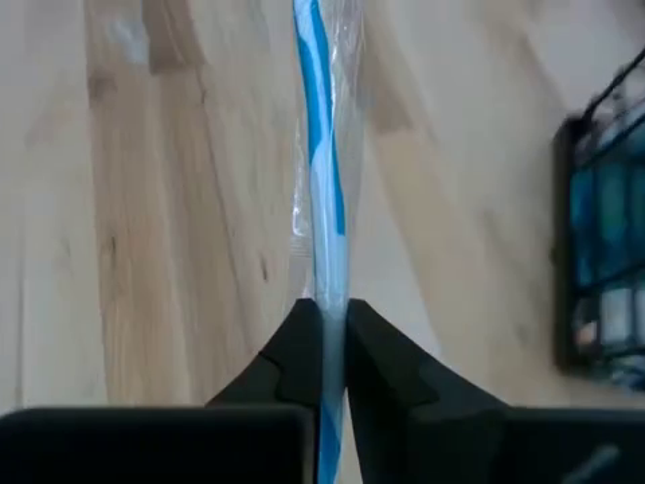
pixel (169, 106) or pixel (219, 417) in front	pixel (219, 417)
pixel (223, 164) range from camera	27 centimetres
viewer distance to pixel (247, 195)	26 centimetres
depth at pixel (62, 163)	27 centimetres
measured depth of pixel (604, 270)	22 centimetres
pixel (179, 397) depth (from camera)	22 centimetres
